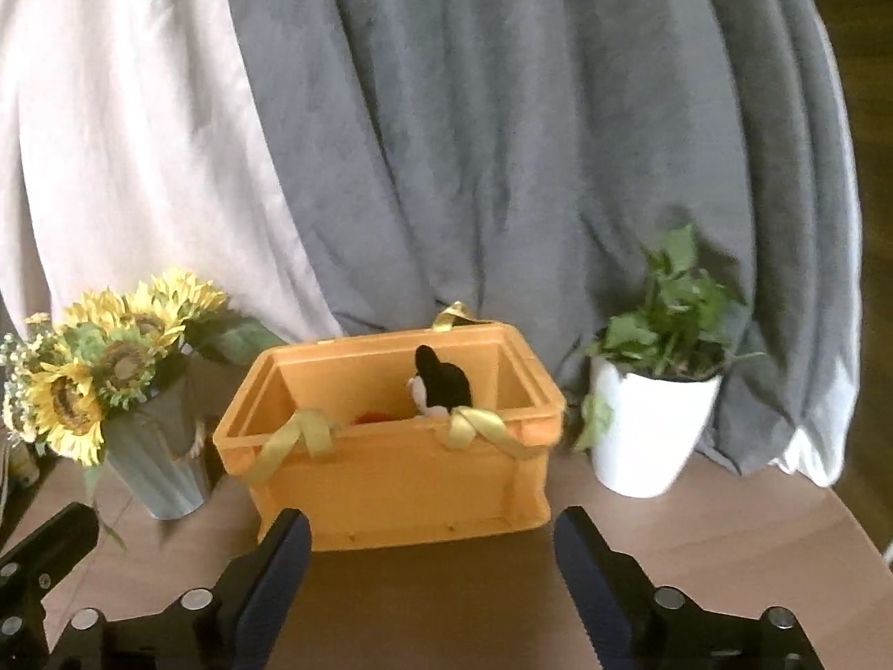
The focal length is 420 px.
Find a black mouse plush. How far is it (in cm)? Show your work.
Position in the image: (442, 386)
Edge pixels: (409, 388), (461, 370)
Size in the image = √((461 − 409)² + (388 − 370)²) = 55 px
True size ≈ 5.3 cm
Distance from the camera = focal length × true size / size in the image = 420 × 5.3 / 55 = 40.5 cm
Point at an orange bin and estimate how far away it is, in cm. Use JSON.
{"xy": [392, 483], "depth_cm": 35.7}
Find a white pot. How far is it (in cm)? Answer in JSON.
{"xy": [659, 417], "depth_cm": 35.0}
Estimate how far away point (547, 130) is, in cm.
32.5
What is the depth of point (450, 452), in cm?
33.3
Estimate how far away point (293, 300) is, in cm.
48.0
